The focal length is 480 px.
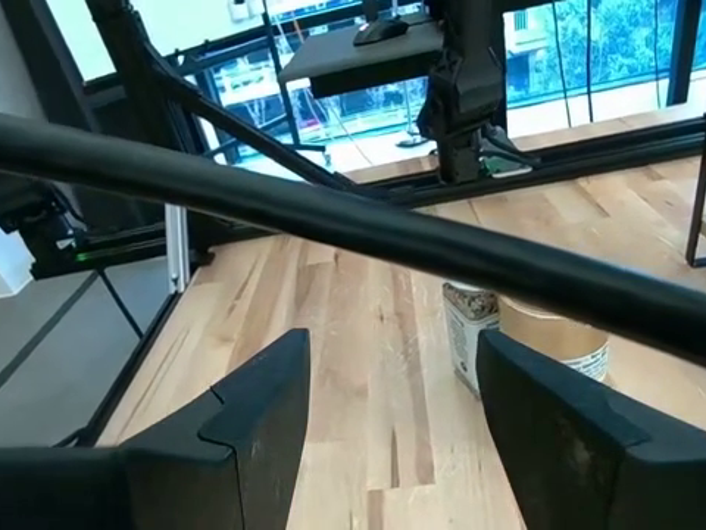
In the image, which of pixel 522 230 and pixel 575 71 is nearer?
pixel 522 230

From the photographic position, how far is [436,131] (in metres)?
0.584

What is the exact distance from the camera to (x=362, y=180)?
28.08 inches

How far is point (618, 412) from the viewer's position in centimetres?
6.6

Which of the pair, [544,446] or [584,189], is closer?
[544,446]

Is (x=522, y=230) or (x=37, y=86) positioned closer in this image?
(x=522, y=230)

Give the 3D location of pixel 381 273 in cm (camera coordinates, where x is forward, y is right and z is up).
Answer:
(51.4, 3.1, -0.9)

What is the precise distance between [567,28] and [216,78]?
79.83 inches

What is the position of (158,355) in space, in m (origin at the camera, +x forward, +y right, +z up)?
(0.477, -0.196, -0.091)

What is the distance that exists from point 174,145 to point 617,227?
0.523 metres

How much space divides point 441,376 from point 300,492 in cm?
13.5

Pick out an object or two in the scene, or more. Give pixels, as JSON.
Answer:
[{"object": "dark cable", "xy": [312, 192]}]

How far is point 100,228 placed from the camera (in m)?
0.741

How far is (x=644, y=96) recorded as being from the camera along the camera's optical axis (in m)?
2.602

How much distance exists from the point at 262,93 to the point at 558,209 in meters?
2.821

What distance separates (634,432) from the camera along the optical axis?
61 millimetres

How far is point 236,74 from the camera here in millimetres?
2973

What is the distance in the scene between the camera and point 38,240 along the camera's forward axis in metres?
0.684
